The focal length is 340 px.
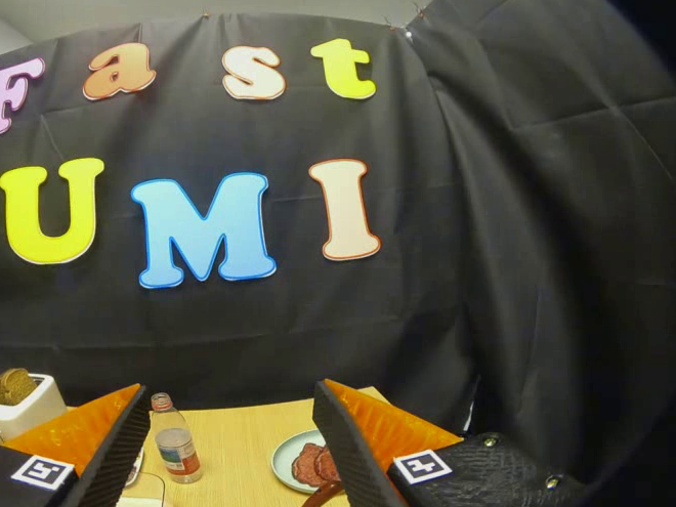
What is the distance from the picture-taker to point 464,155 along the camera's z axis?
3.295 feet

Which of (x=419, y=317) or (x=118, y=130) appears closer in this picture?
(x=118, y=130)

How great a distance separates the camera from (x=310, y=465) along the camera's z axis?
482 millimetres

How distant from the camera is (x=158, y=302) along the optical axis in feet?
2.455

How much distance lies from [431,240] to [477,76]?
66.4cm

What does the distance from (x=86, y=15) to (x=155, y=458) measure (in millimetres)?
2610

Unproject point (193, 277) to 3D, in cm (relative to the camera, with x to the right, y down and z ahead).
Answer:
(-36.4, 7.0, 78.4)

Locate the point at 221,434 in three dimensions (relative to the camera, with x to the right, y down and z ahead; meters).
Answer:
(-0.214, 0.447, 0.585)

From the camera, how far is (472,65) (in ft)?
2.989

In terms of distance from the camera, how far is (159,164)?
76.1 centimetres

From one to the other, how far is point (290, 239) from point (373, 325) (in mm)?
362

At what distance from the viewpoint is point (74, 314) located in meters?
0.653

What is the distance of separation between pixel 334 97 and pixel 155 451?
3.931 feet

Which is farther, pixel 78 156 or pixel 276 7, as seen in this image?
pixel 276 7

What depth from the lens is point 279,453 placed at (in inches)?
20.32

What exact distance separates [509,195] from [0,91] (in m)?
1.622

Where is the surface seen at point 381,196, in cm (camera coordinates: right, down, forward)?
(13.7, -18.9, 98.0)

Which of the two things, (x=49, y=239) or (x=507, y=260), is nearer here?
(x=49, y=239)

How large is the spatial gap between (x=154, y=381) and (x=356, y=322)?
58.8 centimetres

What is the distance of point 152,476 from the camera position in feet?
1.331

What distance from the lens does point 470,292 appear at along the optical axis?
3.201 ft
